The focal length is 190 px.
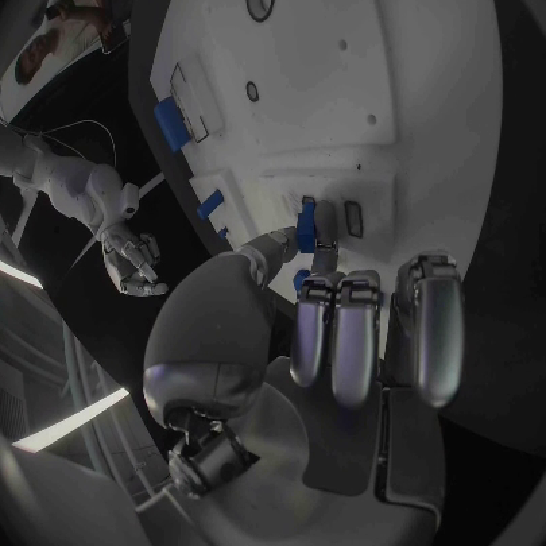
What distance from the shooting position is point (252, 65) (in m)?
0.09

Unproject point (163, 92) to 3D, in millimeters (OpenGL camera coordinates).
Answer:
(-173, 215, -198)

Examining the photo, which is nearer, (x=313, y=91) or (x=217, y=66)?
(x=313, y=91)

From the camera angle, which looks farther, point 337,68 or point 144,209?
point 144,209

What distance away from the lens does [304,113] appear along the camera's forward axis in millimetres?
89

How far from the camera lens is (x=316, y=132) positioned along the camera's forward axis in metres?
0.09

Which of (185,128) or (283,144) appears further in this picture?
(185,128)

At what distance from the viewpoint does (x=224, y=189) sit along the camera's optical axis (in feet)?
0.71

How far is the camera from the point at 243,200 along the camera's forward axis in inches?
8.79

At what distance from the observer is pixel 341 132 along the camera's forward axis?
8.1cm

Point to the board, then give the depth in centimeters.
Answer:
(406, 80), 4.8 centimeters

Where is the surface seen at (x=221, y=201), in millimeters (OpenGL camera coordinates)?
(-69, 75, -232)

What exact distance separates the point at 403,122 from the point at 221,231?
27.6 cm

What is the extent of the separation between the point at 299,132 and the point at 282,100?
2.0 cm

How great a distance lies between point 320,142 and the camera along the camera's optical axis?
3.70 inches

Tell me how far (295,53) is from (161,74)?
24.6 centimetres

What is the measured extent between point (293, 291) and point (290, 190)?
0.17 m

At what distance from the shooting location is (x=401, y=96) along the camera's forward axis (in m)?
0.05
